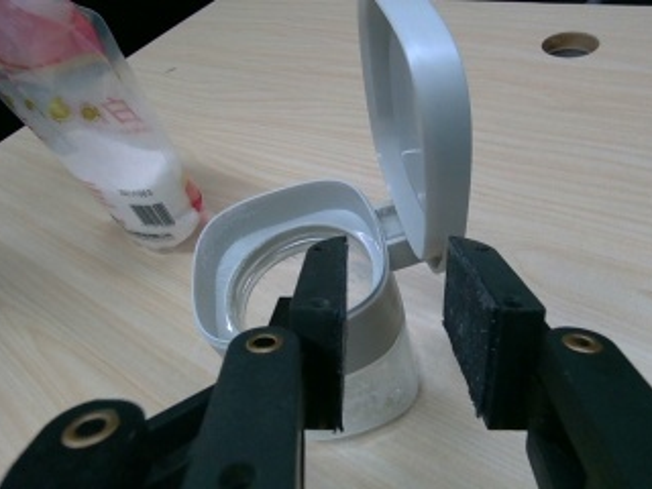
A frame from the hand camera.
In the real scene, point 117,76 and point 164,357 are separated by 7 in, point to point.
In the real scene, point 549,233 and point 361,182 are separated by 6 in, point to point.
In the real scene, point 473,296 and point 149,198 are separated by 10 in, point to point.
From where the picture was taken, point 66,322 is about 13 in away.
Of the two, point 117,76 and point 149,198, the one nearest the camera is point 117,76.
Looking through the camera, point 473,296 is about 3 in away.
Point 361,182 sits 13 in from the camera.
